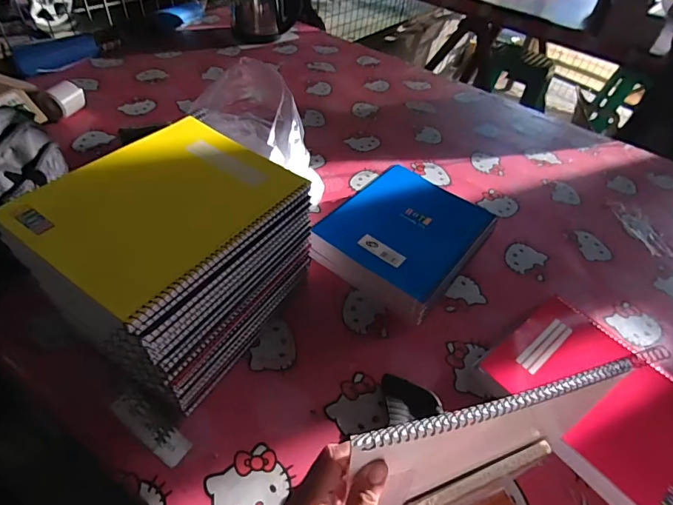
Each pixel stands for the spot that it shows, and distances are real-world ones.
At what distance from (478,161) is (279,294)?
1.941 feet

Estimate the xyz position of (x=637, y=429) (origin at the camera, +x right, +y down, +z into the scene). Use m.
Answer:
(0.353, 0.208, 0.493)

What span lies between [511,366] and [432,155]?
20.38 inches

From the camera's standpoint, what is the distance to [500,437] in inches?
16.02

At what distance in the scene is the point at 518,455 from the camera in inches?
14.78

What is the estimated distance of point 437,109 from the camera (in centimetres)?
104.0

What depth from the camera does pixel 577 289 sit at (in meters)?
0.68

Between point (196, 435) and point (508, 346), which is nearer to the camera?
point (196, 435)

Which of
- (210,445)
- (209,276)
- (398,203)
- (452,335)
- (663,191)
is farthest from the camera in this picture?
(663,191)

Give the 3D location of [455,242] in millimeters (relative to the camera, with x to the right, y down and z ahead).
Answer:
(184, -16, 643)

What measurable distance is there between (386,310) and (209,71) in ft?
2.70

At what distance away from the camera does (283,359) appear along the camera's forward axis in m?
0.54

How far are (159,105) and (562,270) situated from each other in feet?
2.91

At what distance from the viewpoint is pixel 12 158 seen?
0.56 meters

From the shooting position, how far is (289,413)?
49.1 centimetres

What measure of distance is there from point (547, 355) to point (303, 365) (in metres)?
0.33

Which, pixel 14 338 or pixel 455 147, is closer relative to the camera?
pixel 14 338

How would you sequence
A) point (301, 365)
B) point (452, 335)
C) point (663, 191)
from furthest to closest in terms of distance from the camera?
point (663, 191), point (452, 335), point (301, 365)

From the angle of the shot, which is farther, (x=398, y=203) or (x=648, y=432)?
(x=398, y=203)

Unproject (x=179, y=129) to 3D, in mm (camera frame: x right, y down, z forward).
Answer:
(-197, -155, 517)

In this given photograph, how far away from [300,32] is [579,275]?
1.07 m

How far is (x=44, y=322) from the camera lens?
519 millimetres

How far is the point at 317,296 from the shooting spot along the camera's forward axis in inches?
23.93
